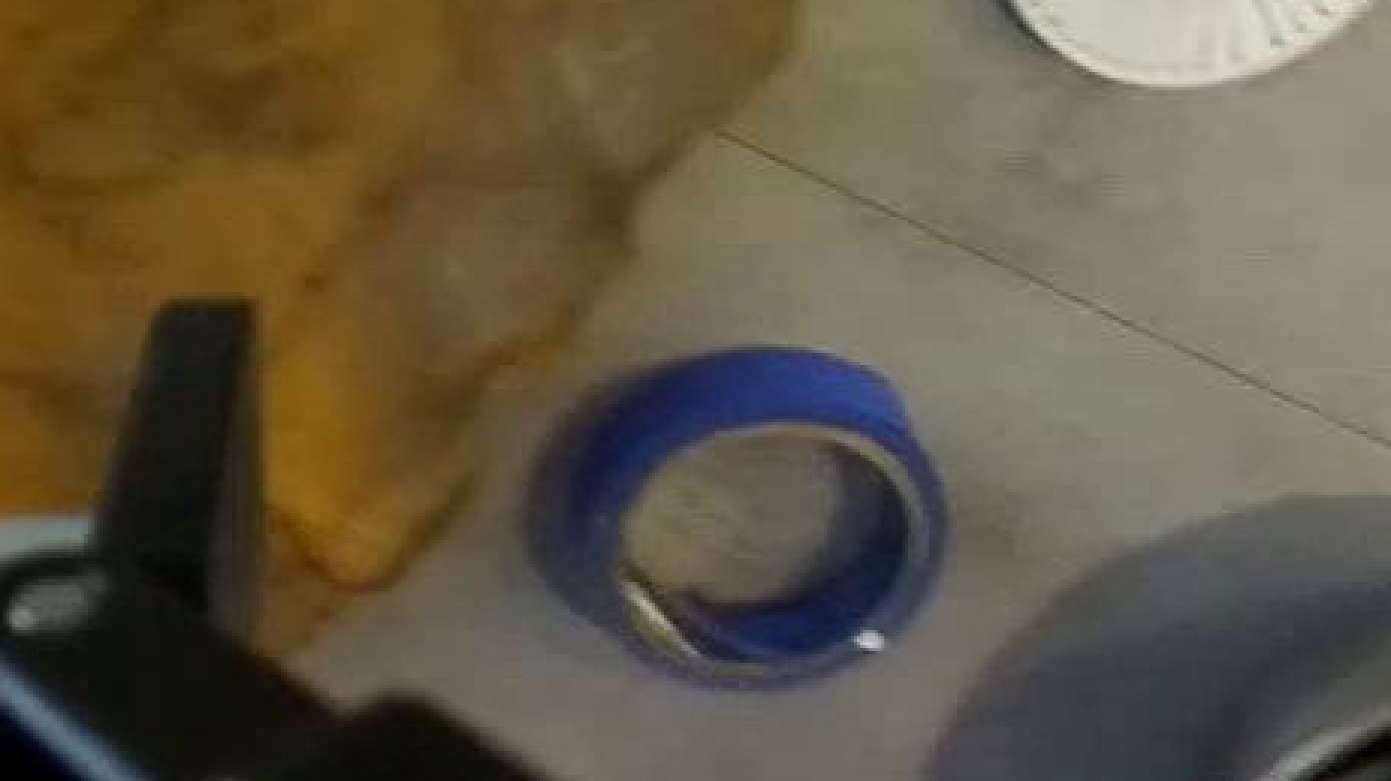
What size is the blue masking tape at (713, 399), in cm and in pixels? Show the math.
Real size ≈ 10.7 cm
Edge pixels: (535, 515), (945, 515)
Apparent size = 945 - 535 = 410 px
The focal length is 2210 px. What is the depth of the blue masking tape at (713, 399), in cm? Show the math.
Distance = focal length · real size / apparent size = 2210 · 10.7 / 410 = 57.7 cm
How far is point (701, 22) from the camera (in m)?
0.482
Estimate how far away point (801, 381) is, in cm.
56.5
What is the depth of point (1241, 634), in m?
0.627
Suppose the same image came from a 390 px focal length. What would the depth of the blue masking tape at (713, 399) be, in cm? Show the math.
Distance = focal length · real size / apparent size = 390 · 10.7 / 410 = 10.2 cm
